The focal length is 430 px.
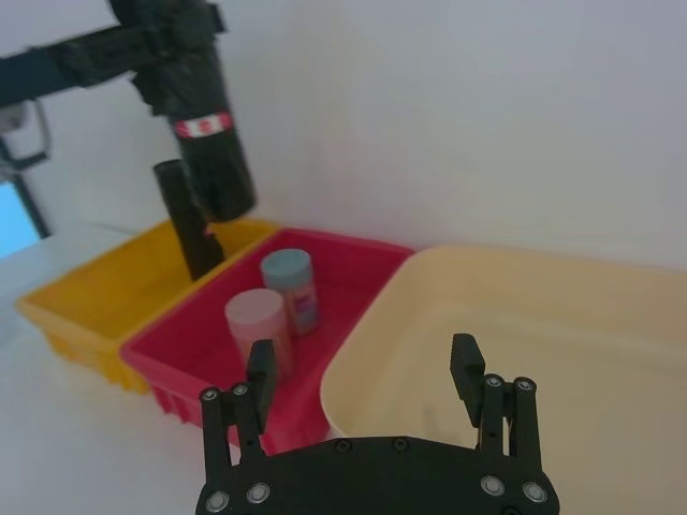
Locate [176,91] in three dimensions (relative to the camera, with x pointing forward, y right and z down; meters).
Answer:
(0.287, -0.114, -0.113)

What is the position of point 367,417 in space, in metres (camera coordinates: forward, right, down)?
(0.348, 0.020, 0.133)

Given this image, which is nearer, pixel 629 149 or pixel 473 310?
pixel 629 149

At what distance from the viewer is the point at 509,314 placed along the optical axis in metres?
0.431

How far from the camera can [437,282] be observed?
0.442m

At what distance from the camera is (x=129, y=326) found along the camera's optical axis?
1.633ft

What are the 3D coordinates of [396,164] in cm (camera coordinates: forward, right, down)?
(43.8, 5.4, -9.5)

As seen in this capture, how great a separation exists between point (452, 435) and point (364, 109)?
0.311 meters

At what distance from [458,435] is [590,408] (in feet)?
0.363

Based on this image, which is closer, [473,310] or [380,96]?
[380,96]

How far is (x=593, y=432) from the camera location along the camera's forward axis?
32.1cm

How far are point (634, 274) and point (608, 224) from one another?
4.8 centimetres

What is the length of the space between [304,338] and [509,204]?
245 mm

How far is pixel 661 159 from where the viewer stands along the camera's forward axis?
0.330m

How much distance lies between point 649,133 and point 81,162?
0.797 m

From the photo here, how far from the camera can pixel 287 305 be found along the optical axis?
1.388 feet

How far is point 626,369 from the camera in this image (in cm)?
36.7

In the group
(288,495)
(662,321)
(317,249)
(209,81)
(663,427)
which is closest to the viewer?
(288,495)

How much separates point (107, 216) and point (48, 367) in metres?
0.378

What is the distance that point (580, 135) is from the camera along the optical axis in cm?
34.8

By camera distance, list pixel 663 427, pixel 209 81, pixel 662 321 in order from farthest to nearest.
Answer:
pixel 662 321 → pixel 663 427 → pixel 209 81

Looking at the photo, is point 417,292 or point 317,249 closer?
point 417,292

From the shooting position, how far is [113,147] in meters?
0.656
